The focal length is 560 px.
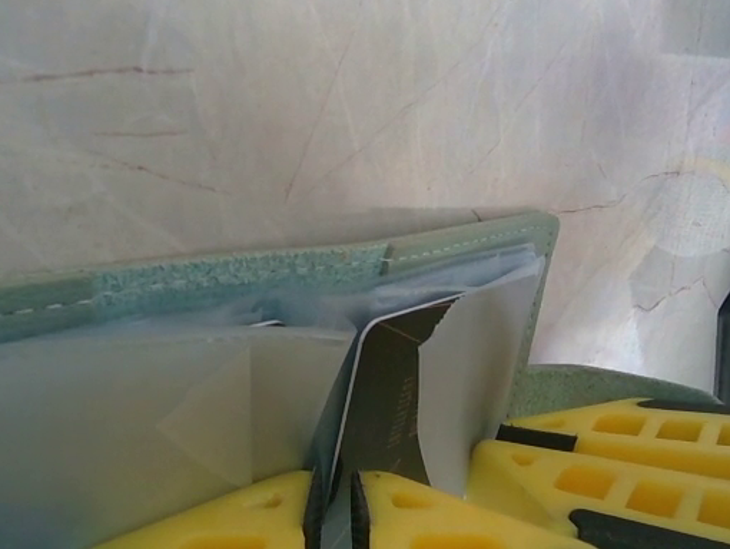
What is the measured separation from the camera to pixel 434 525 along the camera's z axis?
0.069m

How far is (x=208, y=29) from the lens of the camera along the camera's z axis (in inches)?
2.42

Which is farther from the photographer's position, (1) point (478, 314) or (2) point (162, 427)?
(1) point (478, 314)

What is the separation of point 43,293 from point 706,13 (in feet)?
0.545

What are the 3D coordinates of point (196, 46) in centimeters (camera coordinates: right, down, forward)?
(-1.9, -2.5, 6.1)

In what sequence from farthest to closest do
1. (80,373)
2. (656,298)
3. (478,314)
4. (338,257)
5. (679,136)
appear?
(656,298)
(679,136)
(478,314)
(338,257)
(80,373)

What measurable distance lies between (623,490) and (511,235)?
5.3cm

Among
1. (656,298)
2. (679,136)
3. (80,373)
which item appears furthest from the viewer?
(656,298)

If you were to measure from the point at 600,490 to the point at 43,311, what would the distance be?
0.101 meters

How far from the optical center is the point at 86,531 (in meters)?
0.065

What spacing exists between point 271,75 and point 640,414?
111 mm

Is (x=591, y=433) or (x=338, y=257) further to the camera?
(x=591, y=433)

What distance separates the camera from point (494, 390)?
0.422ft

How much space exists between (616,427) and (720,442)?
20mm

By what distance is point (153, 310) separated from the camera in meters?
0.068

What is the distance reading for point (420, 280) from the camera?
0.329 ft

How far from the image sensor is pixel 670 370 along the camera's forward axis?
0.258m

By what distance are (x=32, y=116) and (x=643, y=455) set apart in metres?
0.122

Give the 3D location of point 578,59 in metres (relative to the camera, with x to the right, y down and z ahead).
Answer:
(0.043, -0.043, 0.115)

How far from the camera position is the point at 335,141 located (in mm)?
79

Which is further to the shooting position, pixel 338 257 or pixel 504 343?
pixel 504 343

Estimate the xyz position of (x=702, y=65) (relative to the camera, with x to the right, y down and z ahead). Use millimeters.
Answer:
(92, -57, 159)

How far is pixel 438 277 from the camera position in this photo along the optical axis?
0.342ft
